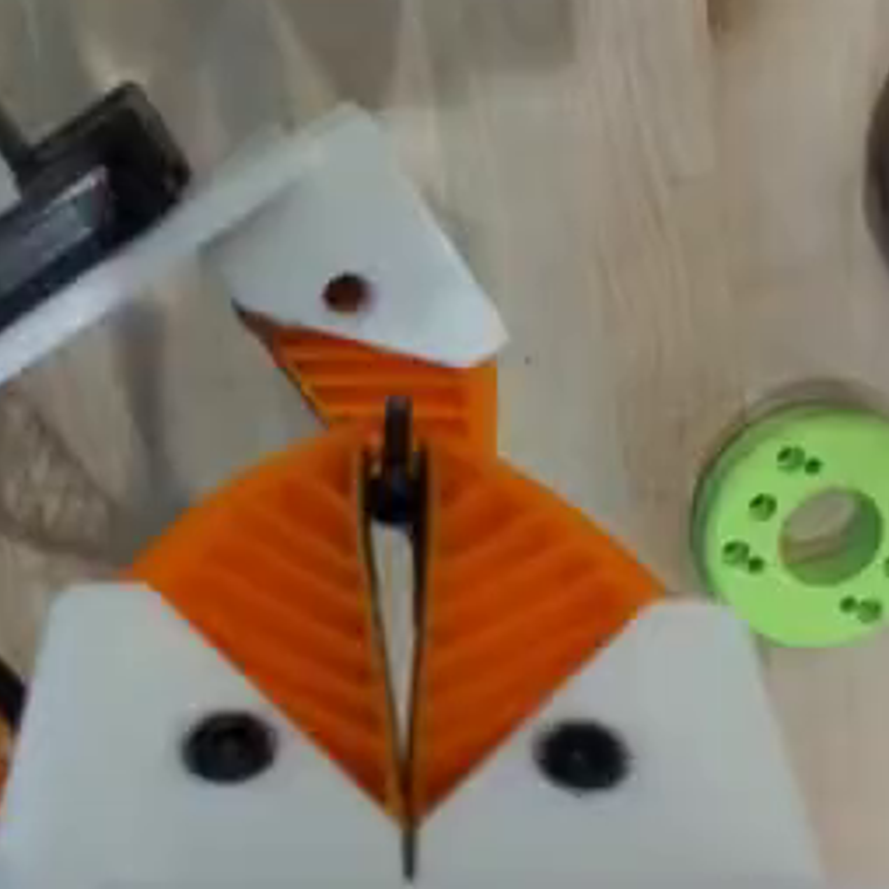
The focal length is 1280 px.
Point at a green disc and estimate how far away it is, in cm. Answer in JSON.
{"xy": [820, 512], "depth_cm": 46.5}
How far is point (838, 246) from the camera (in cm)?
43.9
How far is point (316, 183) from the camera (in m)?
0.234
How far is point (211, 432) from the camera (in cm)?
43.5
